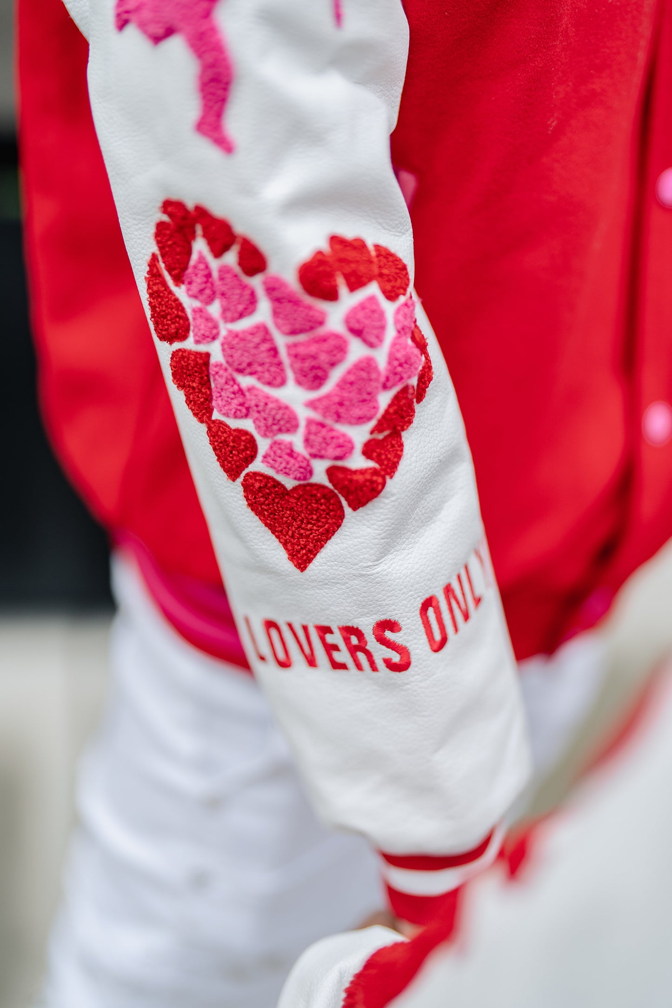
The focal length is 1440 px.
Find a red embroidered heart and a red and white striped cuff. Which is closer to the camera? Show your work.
Red embroidered heart: pixel (295, 514), depth ~ 65.4 cm
Red and white striped cuff: pixel (433, 878), depth ~ 74.9 cm
Comparison: 65.4 < 74.9
Closer to the camera: red embroidered heart
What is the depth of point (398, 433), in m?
0.649
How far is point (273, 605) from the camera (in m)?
0.684
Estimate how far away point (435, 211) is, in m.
0.726
